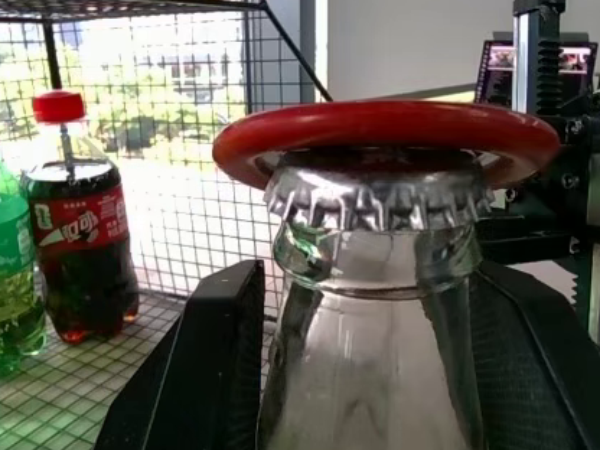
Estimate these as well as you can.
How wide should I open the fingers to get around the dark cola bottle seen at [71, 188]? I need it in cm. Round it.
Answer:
Approximately 5 cm.
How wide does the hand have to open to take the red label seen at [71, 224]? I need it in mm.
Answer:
It measures about 31 mm.
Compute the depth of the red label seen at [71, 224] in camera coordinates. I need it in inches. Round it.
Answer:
It's about 13 in away.
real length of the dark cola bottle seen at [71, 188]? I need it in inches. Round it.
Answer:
Estimated 6 in.
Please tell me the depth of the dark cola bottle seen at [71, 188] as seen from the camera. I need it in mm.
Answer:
Approximately 329 mm.
